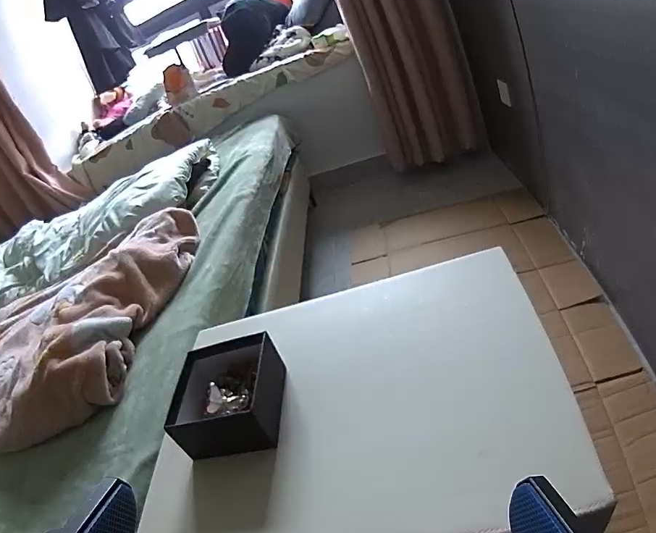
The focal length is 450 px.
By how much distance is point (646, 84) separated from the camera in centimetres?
56.0

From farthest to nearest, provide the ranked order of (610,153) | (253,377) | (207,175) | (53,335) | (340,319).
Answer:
(207,175) → (610,153) → (53,335) → (340,319) → (253,377)

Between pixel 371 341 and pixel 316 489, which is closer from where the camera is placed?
pixel 316 489

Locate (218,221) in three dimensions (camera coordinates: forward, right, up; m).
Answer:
(0.993, -0.246, 0.108)

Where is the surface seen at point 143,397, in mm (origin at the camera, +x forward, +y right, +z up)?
(555, -254, -172)

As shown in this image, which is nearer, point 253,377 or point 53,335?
point 253,377

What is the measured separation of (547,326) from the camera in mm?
981

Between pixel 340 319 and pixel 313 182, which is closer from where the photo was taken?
pixel 340 319

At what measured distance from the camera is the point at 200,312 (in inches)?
27.61

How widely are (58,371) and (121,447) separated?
161mm

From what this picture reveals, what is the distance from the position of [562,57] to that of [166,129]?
168.6 cm

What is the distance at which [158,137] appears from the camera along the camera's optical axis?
1964 millimetres

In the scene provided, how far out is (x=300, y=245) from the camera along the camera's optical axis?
4.788 ft

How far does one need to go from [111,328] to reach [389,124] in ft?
4.755

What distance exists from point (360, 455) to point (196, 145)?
1.232 m

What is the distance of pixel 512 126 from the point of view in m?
1.462

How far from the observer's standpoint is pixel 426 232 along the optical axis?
1.523 meters

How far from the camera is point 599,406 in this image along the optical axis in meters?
0.752

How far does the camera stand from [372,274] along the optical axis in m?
1.421

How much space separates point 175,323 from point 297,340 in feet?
0.842

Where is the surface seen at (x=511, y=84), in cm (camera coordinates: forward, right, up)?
(130.3, 59.2, 62.5)

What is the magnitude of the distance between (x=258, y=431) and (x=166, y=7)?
116.62 inches

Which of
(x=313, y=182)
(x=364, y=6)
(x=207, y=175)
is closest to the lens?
(x=207, y=175)
